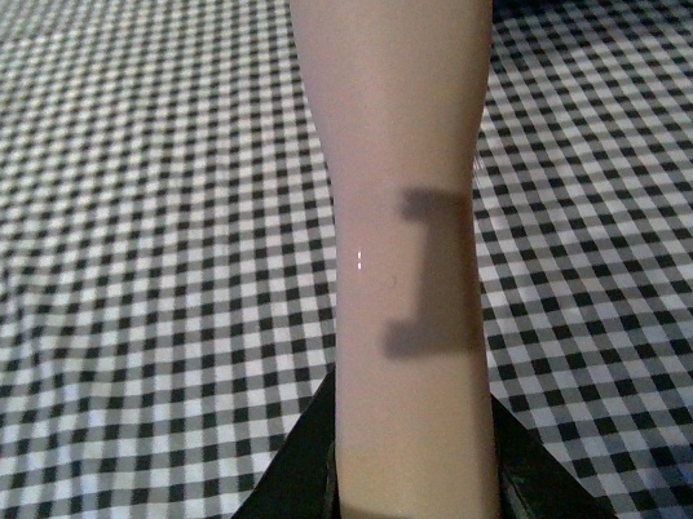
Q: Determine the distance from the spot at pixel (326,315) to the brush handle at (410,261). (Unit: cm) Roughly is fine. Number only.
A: 28
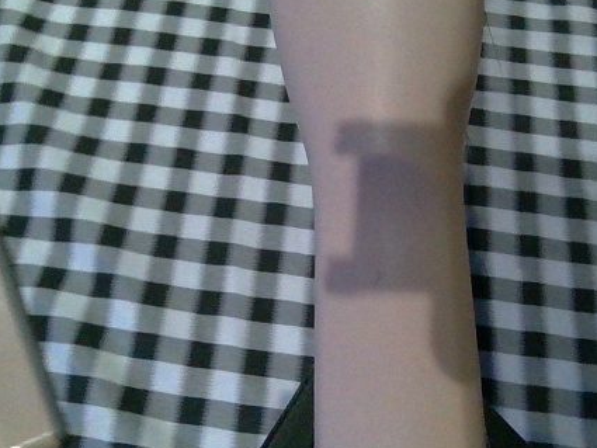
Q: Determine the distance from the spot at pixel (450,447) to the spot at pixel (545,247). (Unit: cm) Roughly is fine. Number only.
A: 18
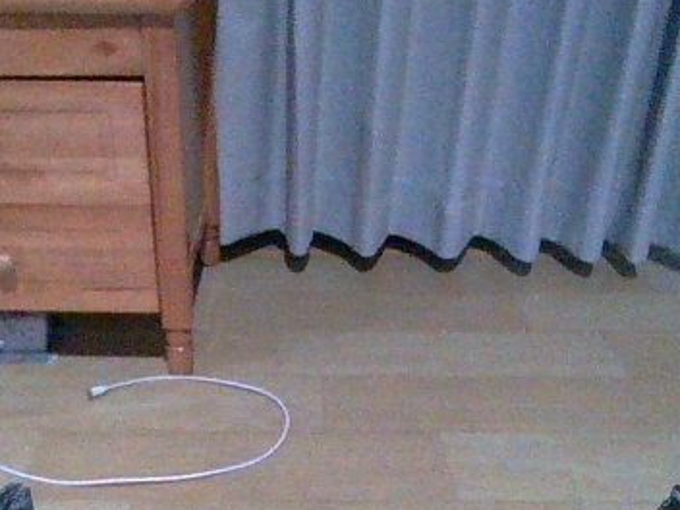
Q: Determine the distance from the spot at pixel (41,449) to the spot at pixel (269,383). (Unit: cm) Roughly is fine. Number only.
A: 32
